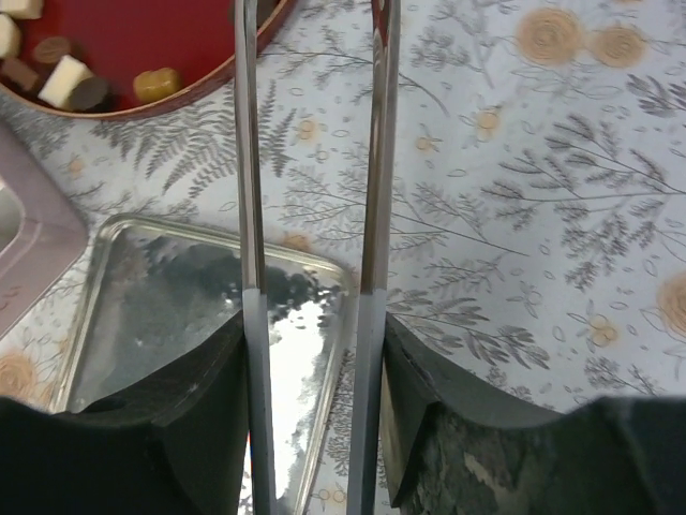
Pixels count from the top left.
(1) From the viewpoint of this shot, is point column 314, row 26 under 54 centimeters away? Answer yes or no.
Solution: yes
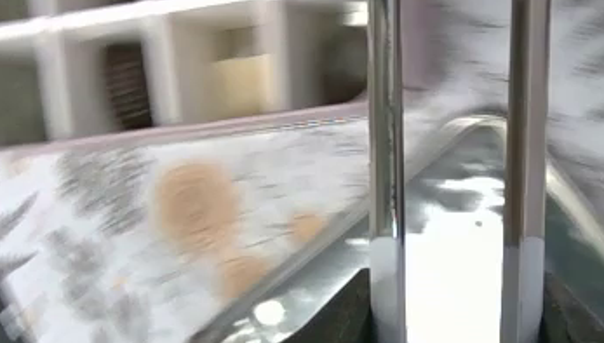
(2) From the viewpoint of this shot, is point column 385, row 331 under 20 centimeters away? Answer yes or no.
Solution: yes
